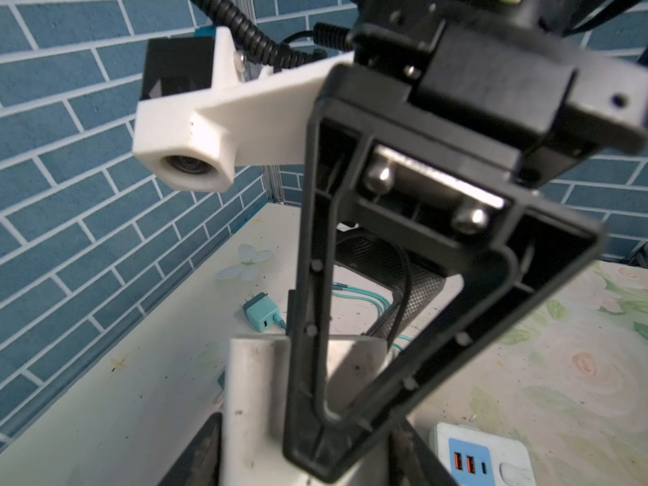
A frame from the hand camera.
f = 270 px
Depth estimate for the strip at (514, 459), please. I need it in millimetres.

250 millimetres

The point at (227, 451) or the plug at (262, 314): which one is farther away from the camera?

the plug at (262, 314)

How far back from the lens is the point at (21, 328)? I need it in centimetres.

31.0 centimetres

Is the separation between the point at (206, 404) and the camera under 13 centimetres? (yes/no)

no

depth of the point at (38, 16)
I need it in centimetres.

29.7 centimetres

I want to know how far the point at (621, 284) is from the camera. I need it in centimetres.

44.6 centimetres

